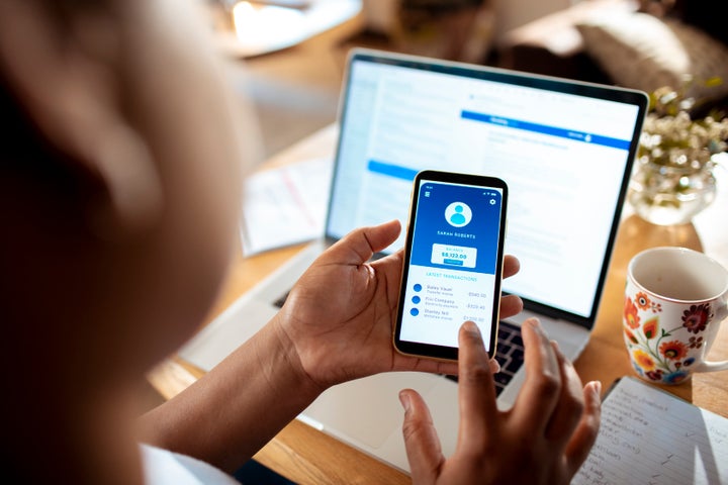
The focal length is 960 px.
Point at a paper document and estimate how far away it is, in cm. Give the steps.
Pixel: (285, 205)
Endpoints: (243, 246), (332, 162)
Apparent span = sqrt((332 - 243)**2 + (246 - 162)**2) = 122 px
Actual span ~ 14.9 cm
Distance from the camera = focal length * actual span / apparent span = 960 * 14.9 / 122 = 117.2 cm
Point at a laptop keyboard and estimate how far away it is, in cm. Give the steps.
Pixel: (504, 351)
Endpoints: (273, 302), (522, 359)
Apparent span = sqrt((522 - 273)**2 + (359 - 302)**2) = 255 px
Actual span ~ 23.9 cm
Distance from the camera = focal length * actual span / apparent span = 960 * 23.9 / 255 = 90.0 cm
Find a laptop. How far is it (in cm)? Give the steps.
Pixel: (475, 137)
Endpoints: (301, 416), (584, 85)
Apparent span = sqrt((584 - 301)**2 + (416 - 85)**2) = 435 px
Actual span ~ 42.2 cm
Distance from the camera = focal length * actual span / apparent span = 960 * 42.2 / 435 = 93.1 cm
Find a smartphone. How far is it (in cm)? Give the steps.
Pixel: (451, 263)
Endpoints: (435, 358), (465, 174)
Apparent span = sqrt((465 - 435)**2 + (358 - 174)**2) = 186 px
Actual span ~ 16.4 cm
Distance from the camera = focal length * actual span / apparent span = 960 * 16.4 / 186 = 84.6 cm
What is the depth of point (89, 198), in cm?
49.4
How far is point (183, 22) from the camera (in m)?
0.503
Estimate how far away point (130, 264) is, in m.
0.509
